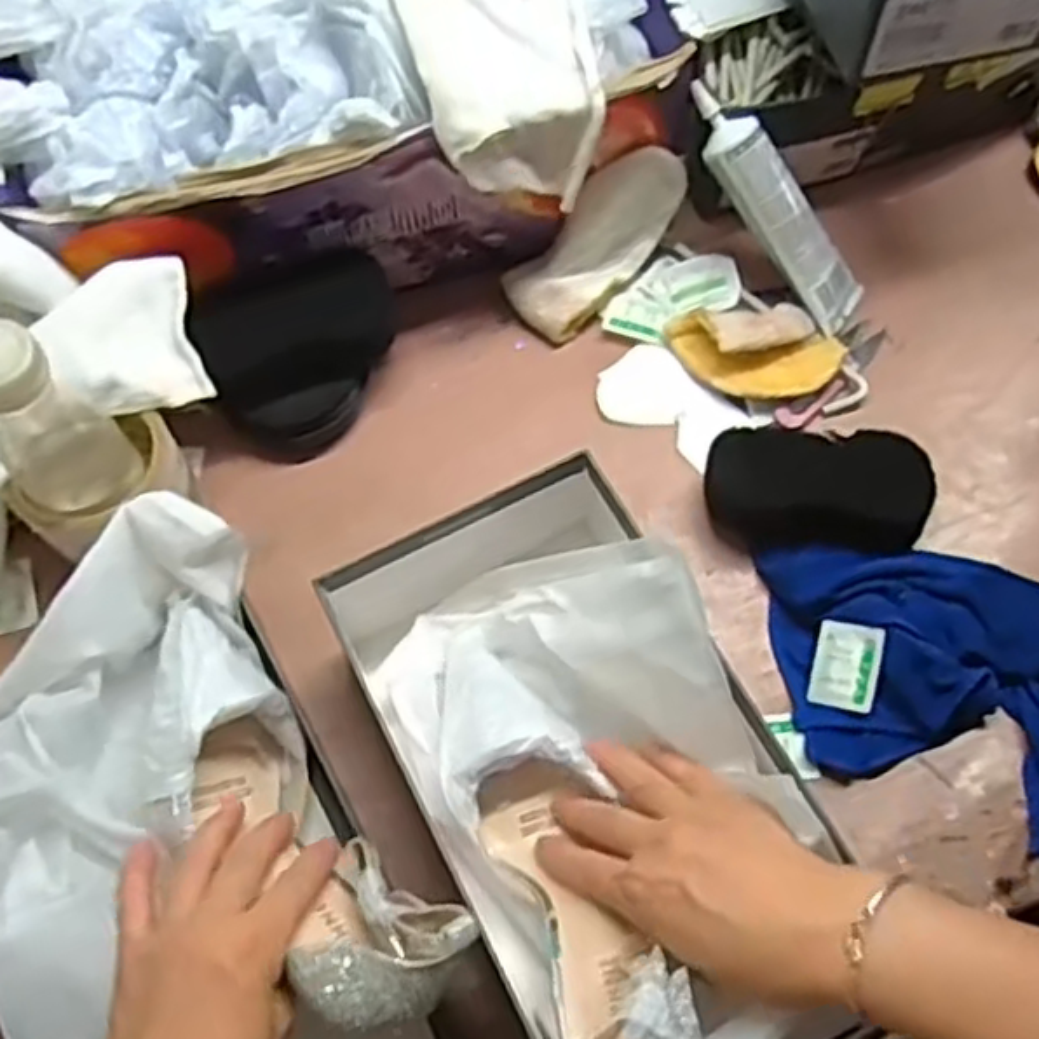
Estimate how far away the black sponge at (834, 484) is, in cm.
62.0
